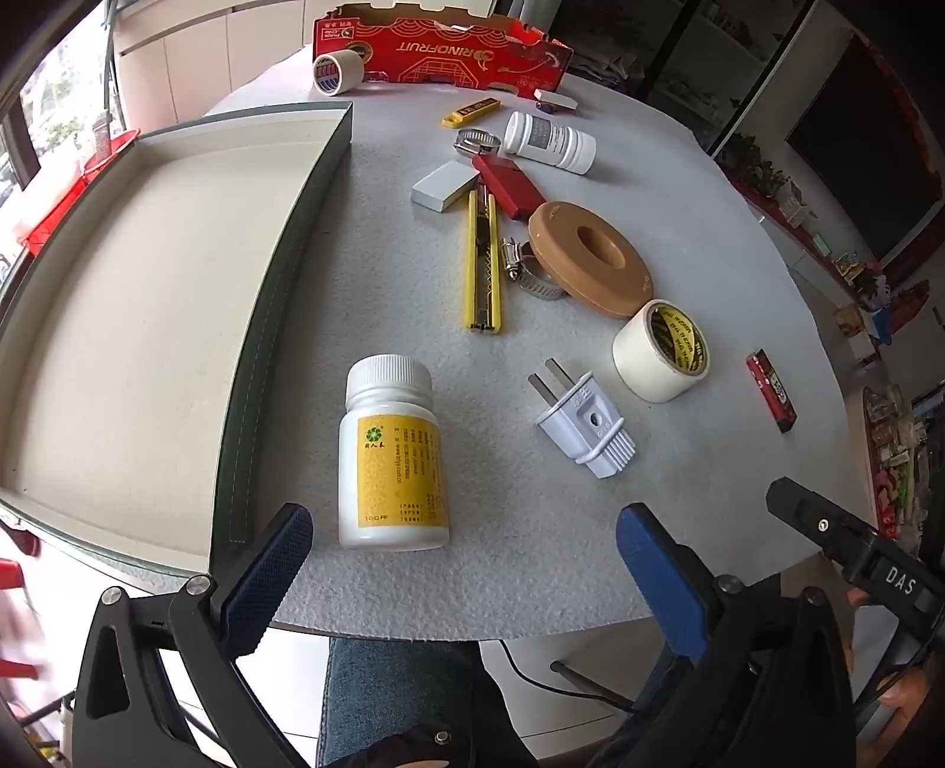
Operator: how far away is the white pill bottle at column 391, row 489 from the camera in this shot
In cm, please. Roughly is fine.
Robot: Relative to the camera, the white pill bottle at column 391, row 489 sits at a depth of 10 centimetres.
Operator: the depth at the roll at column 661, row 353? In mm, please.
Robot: From the viewpoint of this photo, the roll at column 661, row 353 is 152 millimetres away.
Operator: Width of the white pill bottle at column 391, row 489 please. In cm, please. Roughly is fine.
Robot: The span of the white pill bottle at column 391, row 489 from edge to edge is 3 centimetres.
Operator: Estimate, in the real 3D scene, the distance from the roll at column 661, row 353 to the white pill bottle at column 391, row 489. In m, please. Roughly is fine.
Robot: A string stretched from the roll at column 661, row 353 to the white pill bottle at column 391, row 489 would measure 0.13 metres.
